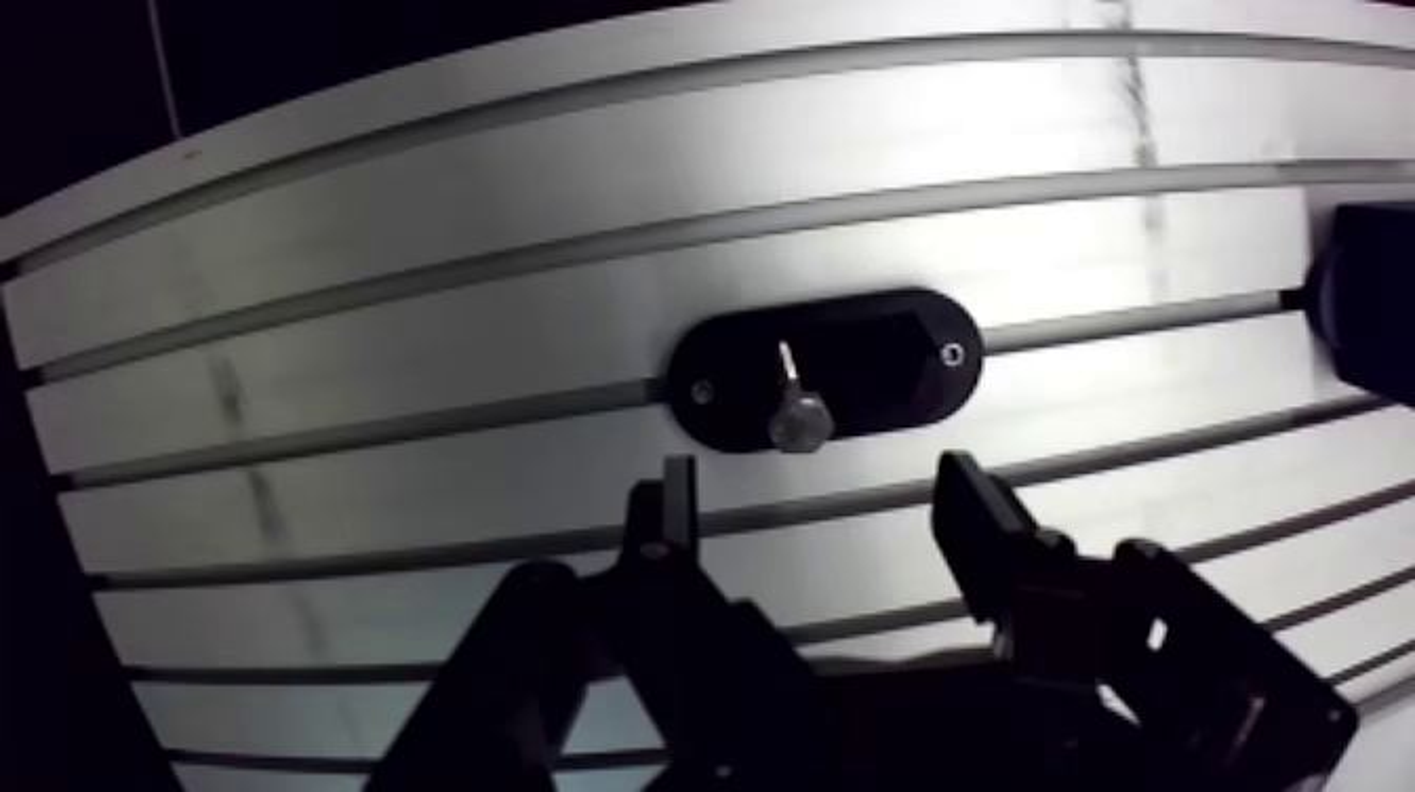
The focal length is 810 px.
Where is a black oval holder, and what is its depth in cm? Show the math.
Pixel: (895, 359)
Edge pixels: (662, 397), (985, 351)
Span in the image = sqrt((985 - 662)^2 + (397 - 351)^2) = 326 px
Actual span ≈ 10.6 cm
Depth = focal length * actual span / span in the image = 810 * 10.6 / 326 = 26.3 cm
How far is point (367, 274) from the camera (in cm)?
26.1
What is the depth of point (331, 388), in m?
0.271
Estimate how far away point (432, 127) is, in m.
0.253
